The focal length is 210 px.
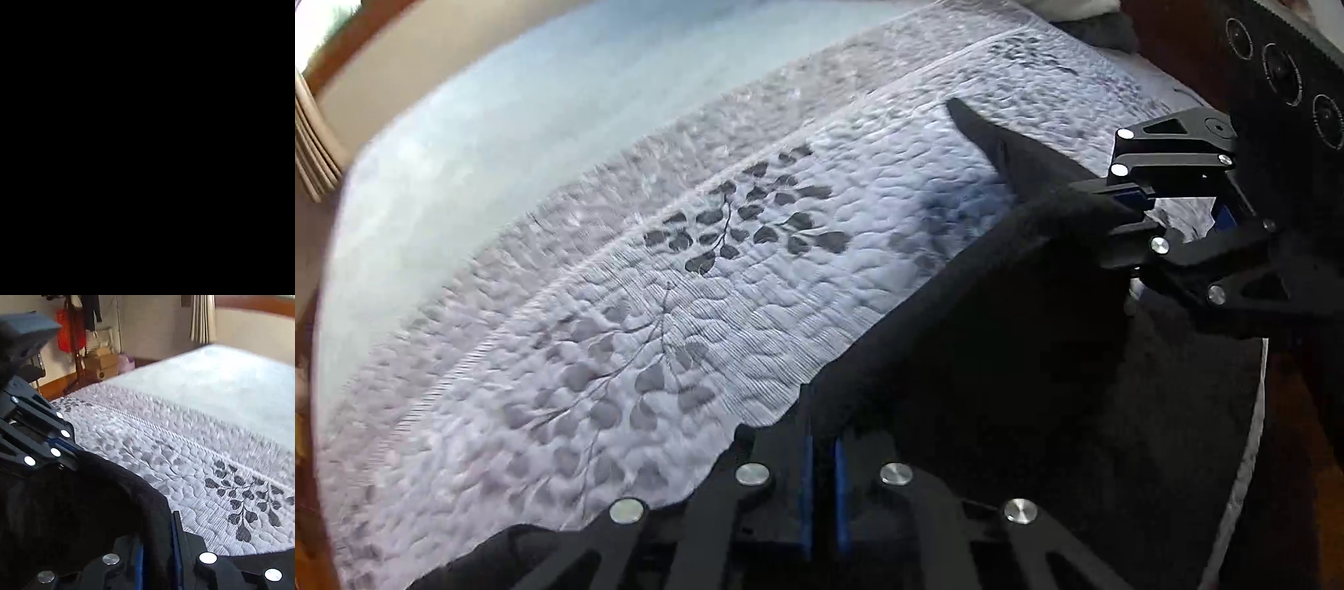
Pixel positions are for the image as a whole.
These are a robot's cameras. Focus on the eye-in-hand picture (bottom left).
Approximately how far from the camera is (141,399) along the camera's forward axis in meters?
0.65

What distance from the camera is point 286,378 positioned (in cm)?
82.9

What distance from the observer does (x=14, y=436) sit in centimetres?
14.5

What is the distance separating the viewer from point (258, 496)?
0.999 ft

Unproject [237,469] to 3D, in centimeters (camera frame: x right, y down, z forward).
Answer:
(16.4, 4.8, 36.4)

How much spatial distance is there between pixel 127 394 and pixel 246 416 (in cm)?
37.3

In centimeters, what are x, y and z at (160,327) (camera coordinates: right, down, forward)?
(13.1, -125.5, 209.4)

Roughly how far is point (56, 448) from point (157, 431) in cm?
32.3

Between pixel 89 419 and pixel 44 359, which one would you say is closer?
pixel 89 419

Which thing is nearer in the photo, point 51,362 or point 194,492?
point 194,492

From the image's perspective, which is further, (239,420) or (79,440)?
(239,420)

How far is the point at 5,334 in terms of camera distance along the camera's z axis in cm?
8.8

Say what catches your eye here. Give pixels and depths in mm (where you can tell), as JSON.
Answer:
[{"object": "quilt", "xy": [280, 504], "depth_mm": 286}, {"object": "pants", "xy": [47, 522]}]

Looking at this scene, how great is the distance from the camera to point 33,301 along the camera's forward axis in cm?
154.0

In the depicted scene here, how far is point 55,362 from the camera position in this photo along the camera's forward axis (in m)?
2.06

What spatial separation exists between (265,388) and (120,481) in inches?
30.73

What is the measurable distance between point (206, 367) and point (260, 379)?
25.5 centimetres

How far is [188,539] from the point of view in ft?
0.29
